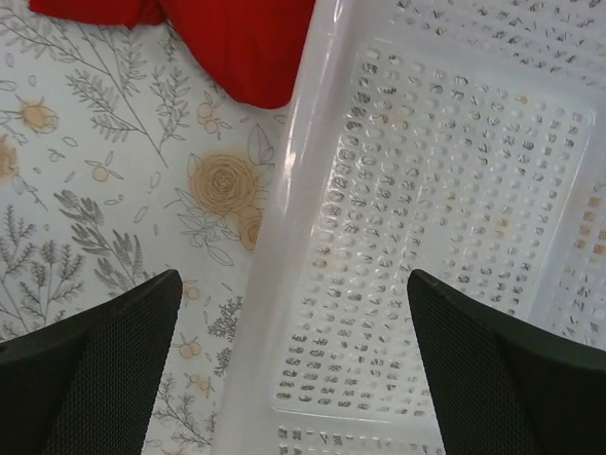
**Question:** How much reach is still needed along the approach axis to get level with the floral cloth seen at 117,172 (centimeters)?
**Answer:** 10.7 centimeters

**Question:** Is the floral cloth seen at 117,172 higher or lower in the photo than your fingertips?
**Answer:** Higher

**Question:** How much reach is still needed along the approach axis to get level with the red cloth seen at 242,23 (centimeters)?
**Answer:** 13.1 centimeters

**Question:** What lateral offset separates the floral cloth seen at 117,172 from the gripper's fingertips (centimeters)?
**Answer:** 11.3 centimeters to the left

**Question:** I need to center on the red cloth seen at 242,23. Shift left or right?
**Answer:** Left

